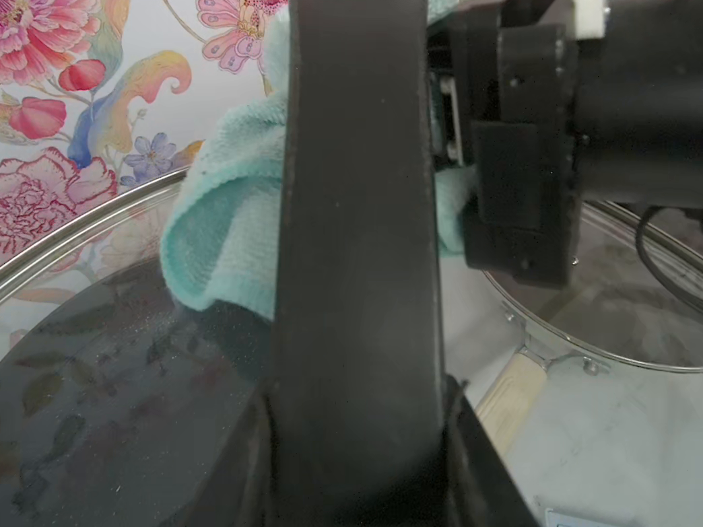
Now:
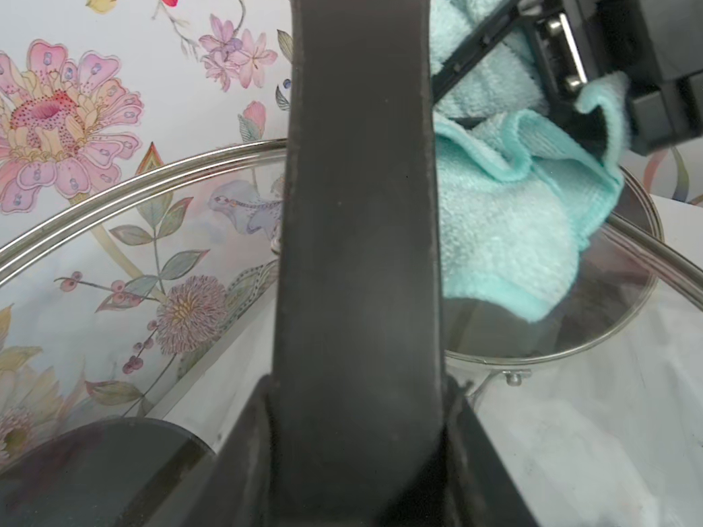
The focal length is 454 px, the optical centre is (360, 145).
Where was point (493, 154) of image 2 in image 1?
hidden
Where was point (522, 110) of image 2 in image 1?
moved
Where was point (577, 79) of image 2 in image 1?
moved
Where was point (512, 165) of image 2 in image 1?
moved
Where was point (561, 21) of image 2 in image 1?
moved
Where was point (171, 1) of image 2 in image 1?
out of view
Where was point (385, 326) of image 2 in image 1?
moved
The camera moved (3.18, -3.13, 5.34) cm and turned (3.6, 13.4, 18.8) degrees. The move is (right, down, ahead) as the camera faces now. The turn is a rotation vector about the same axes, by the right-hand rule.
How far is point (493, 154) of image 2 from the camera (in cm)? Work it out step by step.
Same point in image 1: hidden, so can't triangulate
Depth ≈ 17.6 cm
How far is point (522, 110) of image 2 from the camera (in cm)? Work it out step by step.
Same point in image 1: it moved, so can't triangulate
Depth ≈ 17.4 cm
